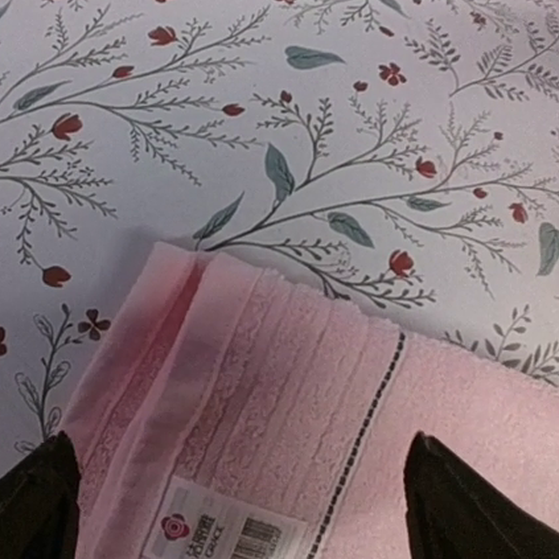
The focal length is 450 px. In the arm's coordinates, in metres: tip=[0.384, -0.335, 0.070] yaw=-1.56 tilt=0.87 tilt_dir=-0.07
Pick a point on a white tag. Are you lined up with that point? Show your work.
White tag: pixel (201, 525)
Going straight down, the gripper lands at: (228, 451)
Error right in the image: about -0.009 m
Error up in the image: about -0.027 m
Image right, in the arm's axes = (cos(yaw), sin(yaw)) = (cos(-1.56), sin(-1.56)) = (0.011, -1.000)
Image up, in the arm's axes = (-sin(yaw), cos(yaw)) = (1.000, 0.011)
Move = error right * image right + error up * image up = -0.009 * (0.011, -1.000) + (-0.027) * (1.000, 0.011) = (-0.027, 0.009) m
New position = tip + move = (0.384, -0.335) + (-0.027, 0.009) = (0.357, -0.326) m
Distance to move = sqrt((-0.027)^2 + 0.009^2) = 0.028 m
Lined up (within 0.02 m)? 0.028 >= 0.02, so no
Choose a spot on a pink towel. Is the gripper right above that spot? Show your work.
Pink towel: pixel (246, 414)
Going straight down, the gripper lands at: (228, 451)
Error right in the image: about 0.005 m
Error up in the image: about 0.013 m
Image right, in the arm's axes = (cos(yaw), sin(yaw)) = (cos(-1.56), sin(-1.56)) = (0.011, -1.000)
Image up, in the arm's axes = (-sin(yaw), cos(yaw)) = (1.000, 0.011)
Move = error right * image right + error up * image up = 0.005 * (0.011, -1.000) + 0.013 * (1.000, 0.011) = (0.013, -0.005) m
New position = tip + move = (0.384, -0.335) + (0.013, -0.005) = (0.397, -0.340) m
Distance to move = sqrt(0.013^2 + (-0.005)^2) = 0.014 m
Lined up (within 0.02 m)? 0.014 < 0.02, so yes
